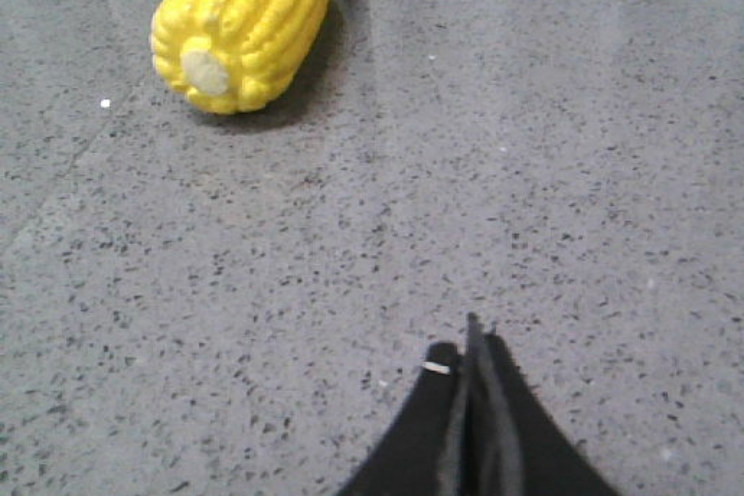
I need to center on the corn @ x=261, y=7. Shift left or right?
Left
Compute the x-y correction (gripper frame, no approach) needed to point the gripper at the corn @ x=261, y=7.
Left: 7.4 cm / up: 4.6 cm
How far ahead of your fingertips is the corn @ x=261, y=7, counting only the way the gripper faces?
About 16.4 cm
